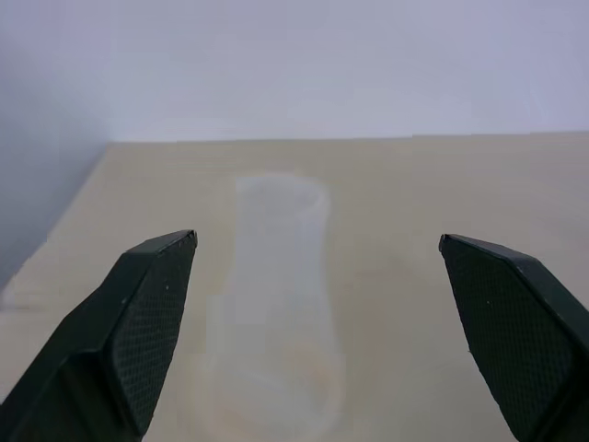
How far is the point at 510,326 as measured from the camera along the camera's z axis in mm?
70

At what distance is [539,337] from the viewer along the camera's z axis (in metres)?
0.063

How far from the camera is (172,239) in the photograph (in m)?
0.085

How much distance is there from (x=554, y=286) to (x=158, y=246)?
7.8cm

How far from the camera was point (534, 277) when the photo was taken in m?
0.067

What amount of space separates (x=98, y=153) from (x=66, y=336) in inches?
22.44

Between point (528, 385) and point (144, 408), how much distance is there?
7.1cm

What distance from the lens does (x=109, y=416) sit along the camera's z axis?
0.061 metres

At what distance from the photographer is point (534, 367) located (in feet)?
0.209

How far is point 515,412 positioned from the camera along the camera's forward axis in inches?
2.68

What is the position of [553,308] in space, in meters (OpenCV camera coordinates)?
(0.044, 0.015, 0.061)

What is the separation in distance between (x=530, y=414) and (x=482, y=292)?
0.081ft

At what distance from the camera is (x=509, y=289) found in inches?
2.76

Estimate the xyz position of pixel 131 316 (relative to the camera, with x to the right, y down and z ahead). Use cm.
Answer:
(-2.8, 1.6, 6.2)

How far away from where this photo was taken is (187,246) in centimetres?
9.4

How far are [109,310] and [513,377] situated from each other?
0.075 m

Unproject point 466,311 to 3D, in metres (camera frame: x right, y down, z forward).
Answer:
(0.042, 0.022, 0.087)
